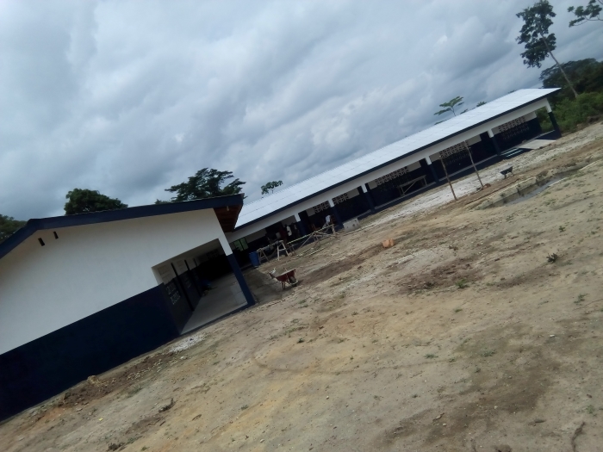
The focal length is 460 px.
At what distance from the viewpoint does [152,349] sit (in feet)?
42.7

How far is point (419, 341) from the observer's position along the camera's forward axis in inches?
243

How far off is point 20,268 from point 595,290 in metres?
13.1

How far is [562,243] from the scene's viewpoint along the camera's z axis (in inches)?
306

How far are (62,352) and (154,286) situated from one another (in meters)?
2.99

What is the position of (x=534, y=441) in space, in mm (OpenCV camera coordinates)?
(1729, 1598, 3406)

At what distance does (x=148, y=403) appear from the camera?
852 cm

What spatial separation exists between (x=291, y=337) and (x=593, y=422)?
6.18 meters

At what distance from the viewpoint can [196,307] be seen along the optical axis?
19000 millimetres

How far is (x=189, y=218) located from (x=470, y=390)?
34.1ft

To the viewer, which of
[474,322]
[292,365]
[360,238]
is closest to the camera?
[474,322]

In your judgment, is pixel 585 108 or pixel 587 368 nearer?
pixel 587 368

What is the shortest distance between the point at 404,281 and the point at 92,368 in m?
8.89

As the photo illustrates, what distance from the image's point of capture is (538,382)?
4098mm

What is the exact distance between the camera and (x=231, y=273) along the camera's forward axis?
32.5 metres

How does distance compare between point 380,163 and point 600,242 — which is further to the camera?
point 380,163

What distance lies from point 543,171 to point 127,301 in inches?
599

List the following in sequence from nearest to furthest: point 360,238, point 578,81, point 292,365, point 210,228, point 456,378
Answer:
point 456,378, point 292,365, point 210,228, point 360,238, point 578,81

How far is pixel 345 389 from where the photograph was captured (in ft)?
18.5

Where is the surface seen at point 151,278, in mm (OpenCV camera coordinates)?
(-4265, 1491, 13023)

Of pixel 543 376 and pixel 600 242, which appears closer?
pixel 543 376

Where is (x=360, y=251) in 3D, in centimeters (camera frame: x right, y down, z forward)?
(215, 94, 1673)

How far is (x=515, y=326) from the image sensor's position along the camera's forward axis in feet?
17.7
